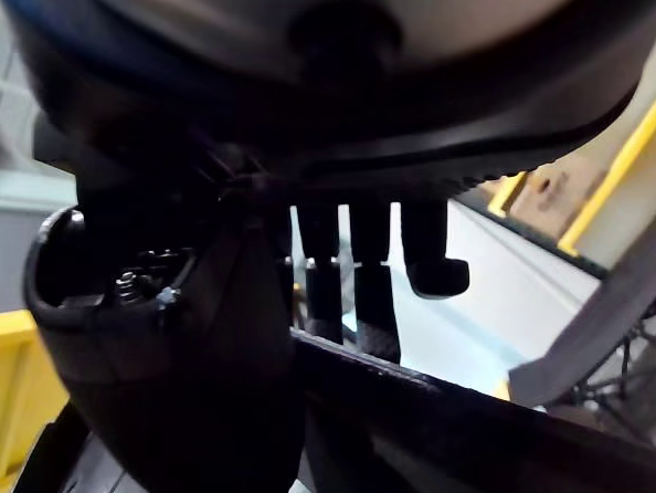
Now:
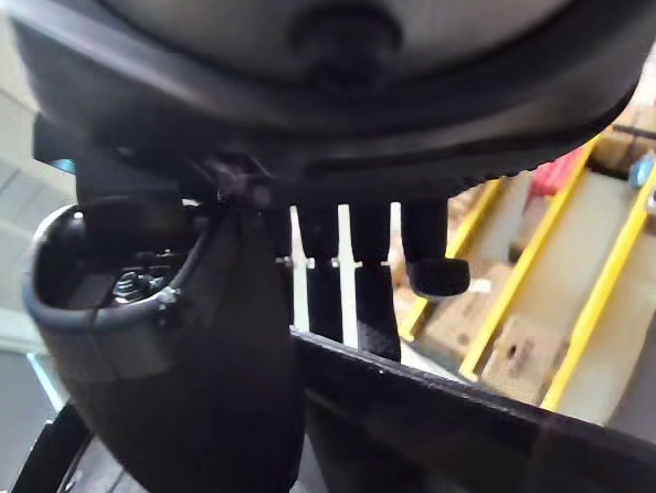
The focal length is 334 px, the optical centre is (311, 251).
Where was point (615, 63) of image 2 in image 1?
on the gripper
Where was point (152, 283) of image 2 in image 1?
on the gripper
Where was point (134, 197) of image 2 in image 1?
moved
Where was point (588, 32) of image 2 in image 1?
on the gripper
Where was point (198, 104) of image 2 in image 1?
moved
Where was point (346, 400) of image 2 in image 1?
moved
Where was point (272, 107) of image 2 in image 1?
moved
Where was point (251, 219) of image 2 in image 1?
on the gripper
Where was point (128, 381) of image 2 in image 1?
on the gripper
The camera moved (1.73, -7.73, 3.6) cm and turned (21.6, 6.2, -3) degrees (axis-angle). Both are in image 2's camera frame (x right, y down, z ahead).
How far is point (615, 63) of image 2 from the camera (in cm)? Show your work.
Match in image 1: it moves with the camera, so can't triangulate
Depth by eye ≈ 5.0 cm
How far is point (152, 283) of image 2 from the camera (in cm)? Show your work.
Match in image 1: it moves with the camera, so can't triangulate
Depth by eye ≈ 5.5 cm
